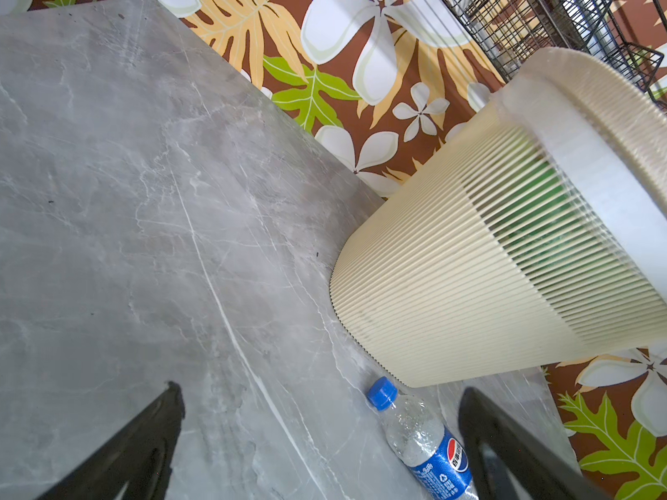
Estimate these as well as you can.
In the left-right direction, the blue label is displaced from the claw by 12.4 cm right.
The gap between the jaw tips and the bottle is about 25.5 cm.
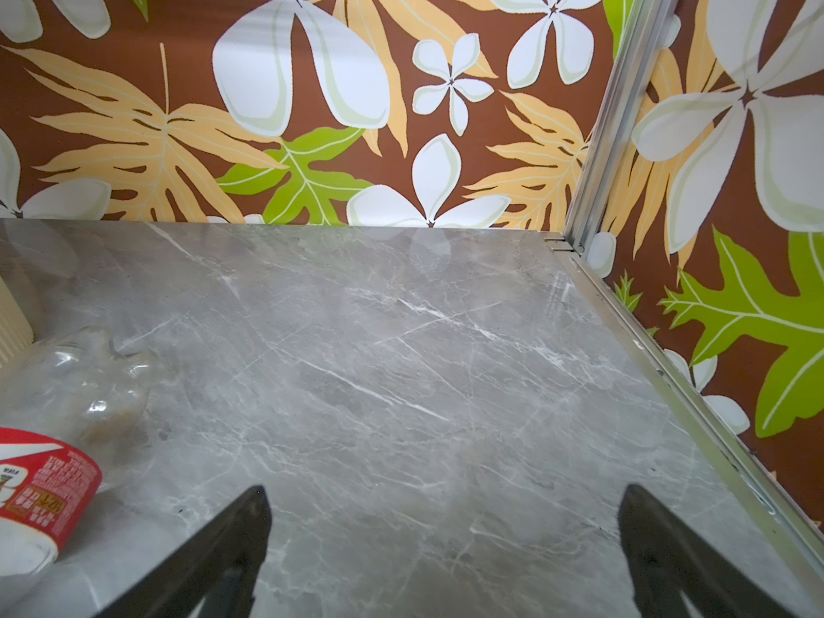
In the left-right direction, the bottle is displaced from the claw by 17.7 cm left.
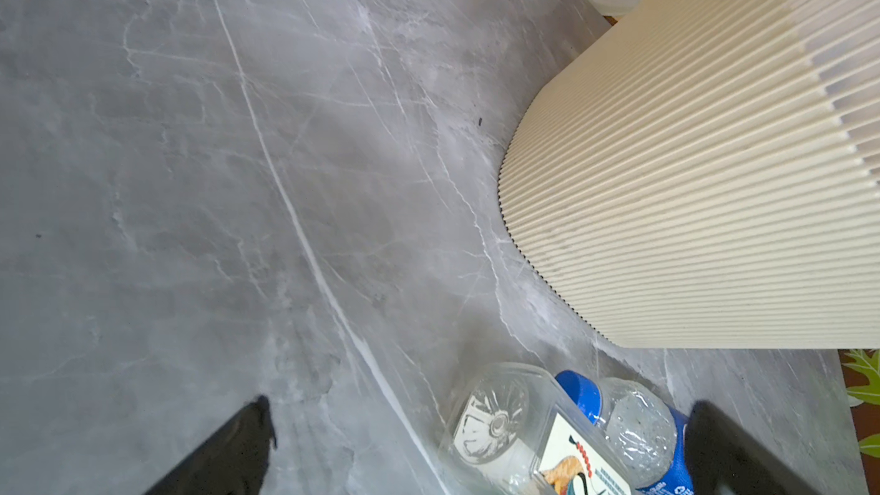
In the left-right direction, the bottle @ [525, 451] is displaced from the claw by 2.4 cm right.
